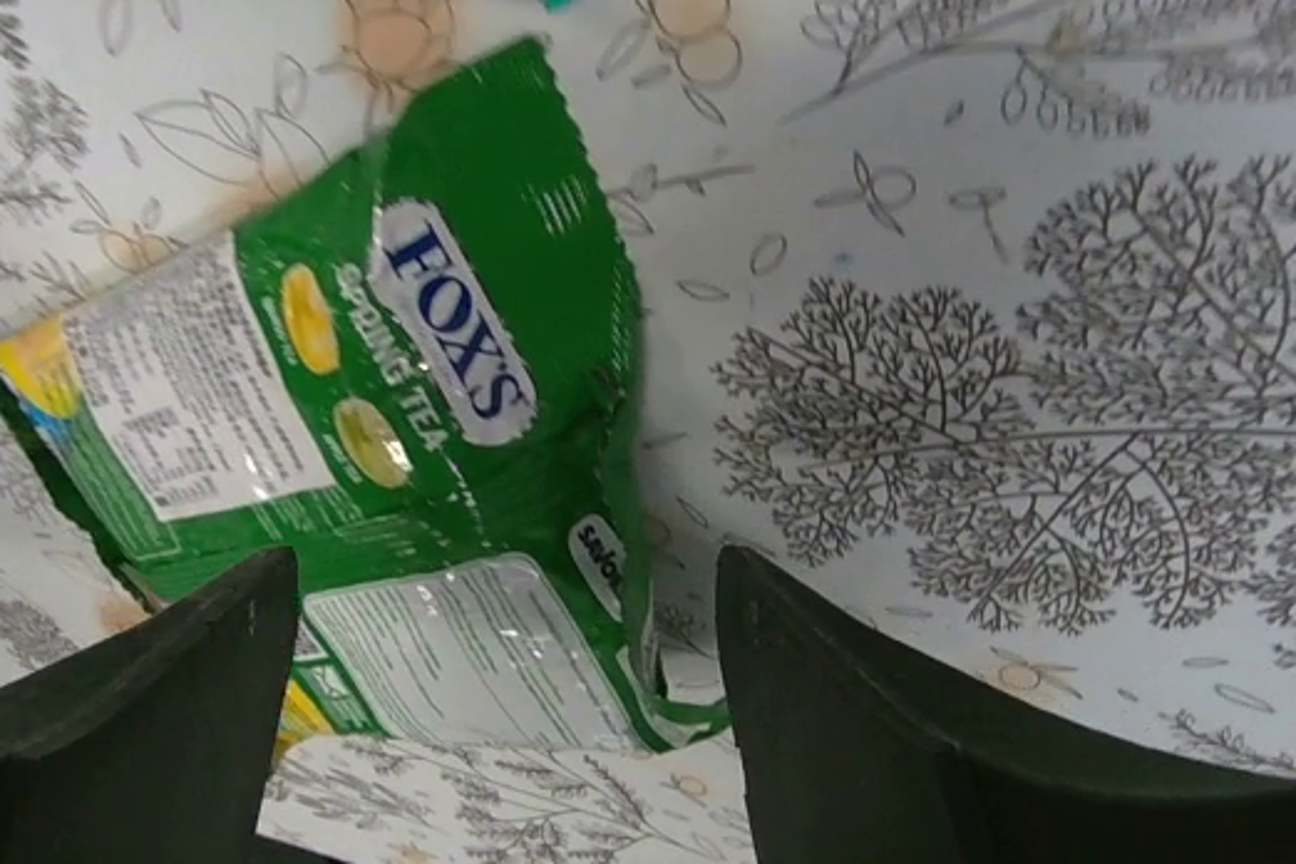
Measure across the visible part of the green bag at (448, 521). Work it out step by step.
True size: about 11.5 cm
Endpoints: (267, 213), (579, 743)
Size in pixels = sqrt((579 - 267)^2 + (743 - 213)^2) = 615 px
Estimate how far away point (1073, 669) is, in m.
0.17
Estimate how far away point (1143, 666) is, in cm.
16.3
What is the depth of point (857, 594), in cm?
17.8
